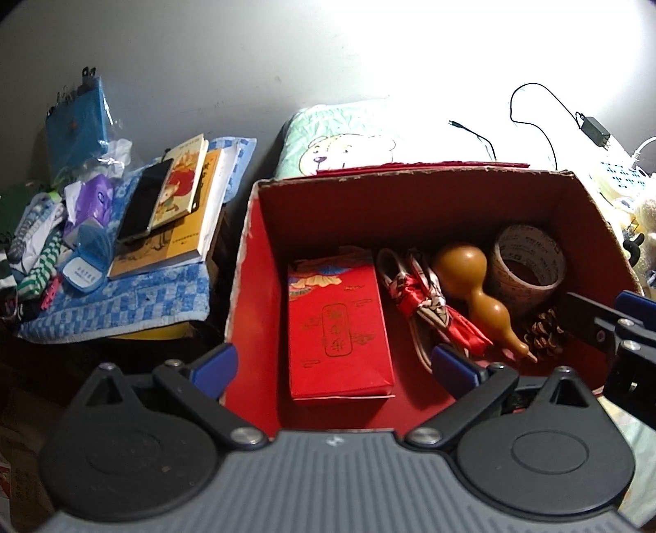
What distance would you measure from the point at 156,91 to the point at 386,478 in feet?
2.480

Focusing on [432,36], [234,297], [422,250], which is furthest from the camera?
[432,36]

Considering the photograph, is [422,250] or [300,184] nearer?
[300,184]

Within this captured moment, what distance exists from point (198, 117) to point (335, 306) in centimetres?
58.7

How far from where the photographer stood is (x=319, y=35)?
453 millimetres

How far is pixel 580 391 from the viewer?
65 mm

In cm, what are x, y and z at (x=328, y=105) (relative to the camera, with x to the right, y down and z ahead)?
(-2.0, -35.2, 57.7)

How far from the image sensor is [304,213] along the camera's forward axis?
0.846 ft

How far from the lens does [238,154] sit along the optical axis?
517 mm

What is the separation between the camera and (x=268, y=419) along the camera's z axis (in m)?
0.206

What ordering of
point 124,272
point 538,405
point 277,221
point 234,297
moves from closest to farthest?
1. point 538,405
2. point 234,297
3. point 277,221
4. point 124,272

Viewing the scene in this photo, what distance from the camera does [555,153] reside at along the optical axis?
17.15 inches

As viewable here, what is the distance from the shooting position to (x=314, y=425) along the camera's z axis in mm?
242

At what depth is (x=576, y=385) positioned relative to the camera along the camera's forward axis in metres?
0.068

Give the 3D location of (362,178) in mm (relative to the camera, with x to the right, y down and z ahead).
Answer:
(19, -74, 231)

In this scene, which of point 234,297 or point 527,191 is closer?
point 234,297

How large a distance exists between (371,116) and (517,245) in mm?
383

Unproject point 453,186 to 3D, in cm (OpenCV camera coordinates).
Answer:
(9.9, -7.3, 24.0)

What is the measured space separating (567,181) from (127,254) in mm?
590

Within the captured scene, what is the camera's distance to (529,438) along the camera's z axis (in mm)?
51

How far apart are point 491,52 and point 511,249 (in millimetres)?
470

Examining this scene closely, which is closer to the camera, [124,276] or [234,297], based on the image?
[234,297]

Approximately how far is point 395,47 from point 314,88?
0.620ft
